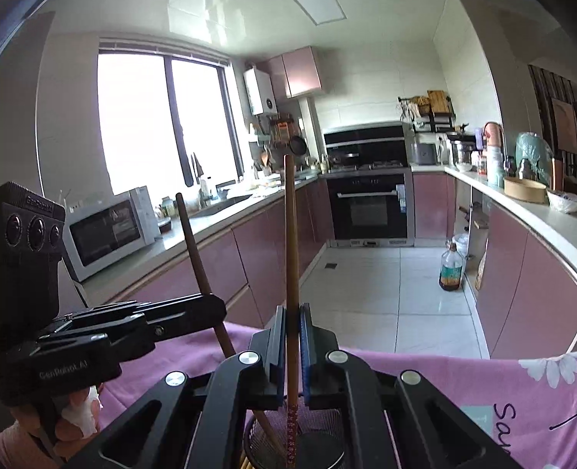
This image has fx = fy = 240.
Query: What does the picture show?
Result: A black gripper is positioned around wooden sticks in a dark mesh container, with a kitchen in the background.
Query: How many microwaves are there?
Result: One microwave
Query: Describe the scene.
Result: A black gripper reaches over a purple patterned surface, where long brown sticks stand in a dark mesh container. Behind it is a kitchen with mauve cabinets, pale counters and a built-in oven. A microwave sits on the left counter near a bright window, and a bottle stands on the tiled floor.
Query: Checking: how far is the surface at (355, 113) from my camera right now, in feet?
Result: That's 7.6 ft.
Query: dist the surface at (284, 77) to the holder @ (318, 451), in feet?
Result: 9.4 ft
